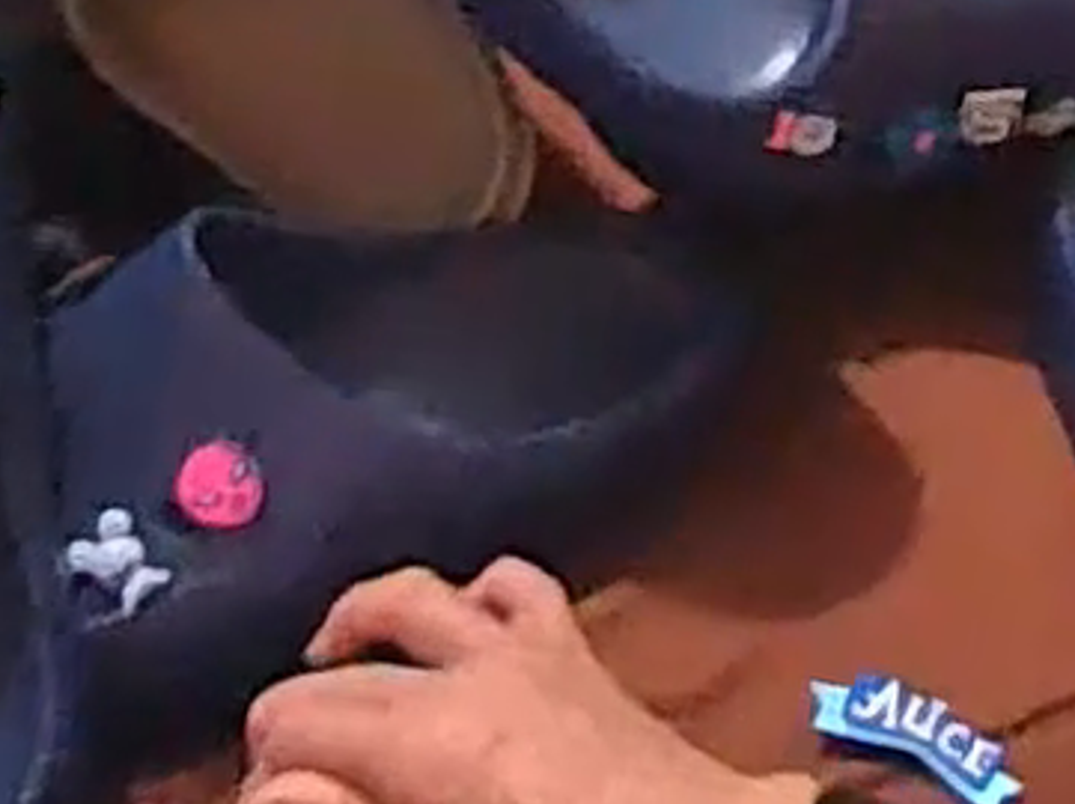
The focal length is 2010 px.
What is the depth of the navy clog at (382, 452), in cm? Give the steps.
Endpoints: (65, 590), (739, 292)
True size ~ 22.0 cm
Size in the image = sqrt((739 - 65)**2 + (590 - 292)**2) = 737 px
Distance = focal length * true size / size in the image = 2010 * 22.0 / 737 = 60.0 cm
